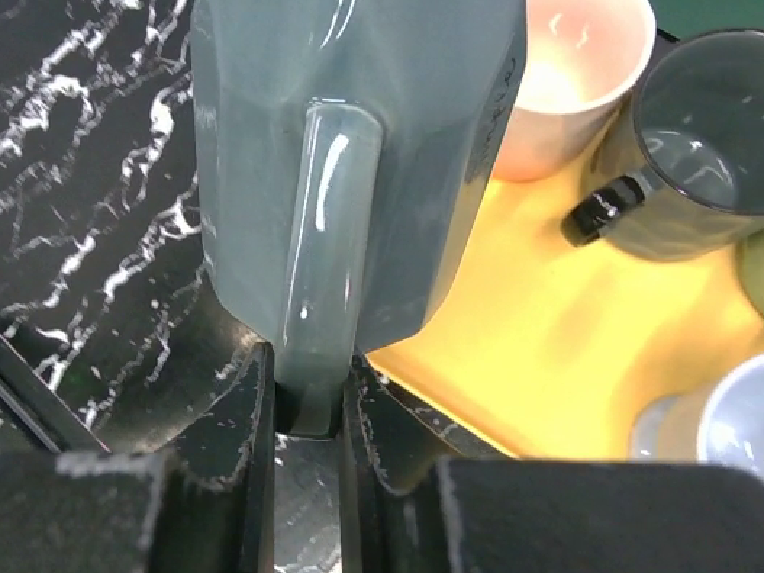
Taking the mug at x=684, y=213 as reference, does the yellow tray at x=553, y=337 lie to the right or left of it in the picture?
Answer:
left
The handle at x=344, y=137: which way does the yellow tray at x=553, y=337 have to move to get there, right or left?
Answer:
left
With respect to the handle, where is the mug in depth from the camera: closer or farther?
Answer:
farther
